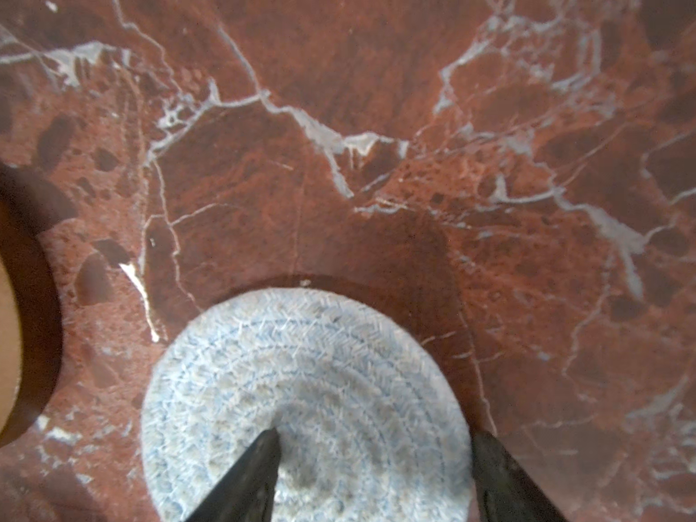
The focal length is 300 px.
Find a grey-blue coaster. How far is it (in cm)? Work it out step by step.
Location: (307, 373)
Endpoints: (141, 413), (461, 413)
Size in pixels = 461 - 141 = 320 px
Real size ≈ 10.4 cm
Distance from the camera = focal length · real size / size in pixels = 300 · 10.4 / 320 = 9.8 cm
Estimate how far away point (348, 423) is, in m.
0.09
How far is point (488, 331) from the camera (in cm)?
9.2
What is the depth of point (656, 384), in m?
0.09
